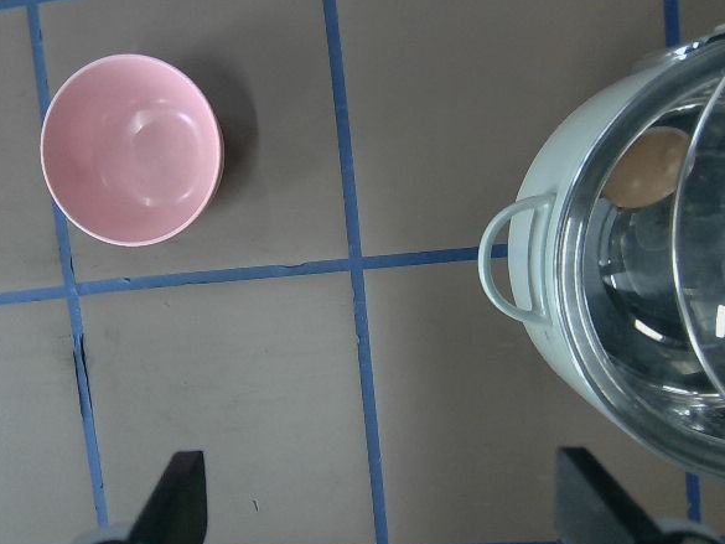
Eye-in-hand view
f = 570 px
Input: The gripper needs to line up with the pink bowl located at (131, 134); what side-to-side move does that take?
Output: Left 17 cm.
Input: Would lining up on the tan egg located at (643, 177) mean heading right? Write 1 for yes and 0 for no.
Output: 1
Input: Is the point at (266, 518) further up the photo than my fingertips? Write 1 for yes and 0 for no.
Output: 0.
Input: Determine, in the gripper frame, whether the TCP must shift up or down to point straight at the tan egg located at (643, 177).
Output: Up.
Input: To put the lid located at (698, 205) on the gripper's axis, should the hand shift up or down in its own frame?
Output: Up.
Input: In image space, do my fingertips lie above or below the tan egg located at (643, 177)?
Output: Below.
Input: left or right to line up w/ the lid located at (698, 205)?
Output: Right.
